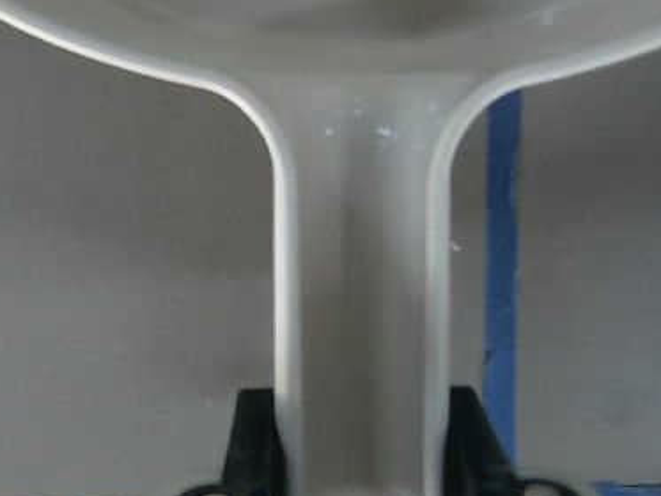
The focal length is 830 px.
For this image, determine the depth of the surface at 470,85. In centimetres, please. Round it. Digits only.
14
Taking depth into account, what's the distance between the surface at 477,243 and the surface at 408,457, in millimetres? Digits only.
126
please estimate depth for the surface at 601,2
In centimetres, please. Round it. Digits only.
19
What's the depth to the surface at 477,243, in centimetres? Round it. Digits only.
26
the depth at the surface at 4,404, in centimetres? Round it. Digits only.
27
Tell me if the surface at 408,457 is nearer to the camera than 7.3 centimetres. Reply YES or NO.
NO
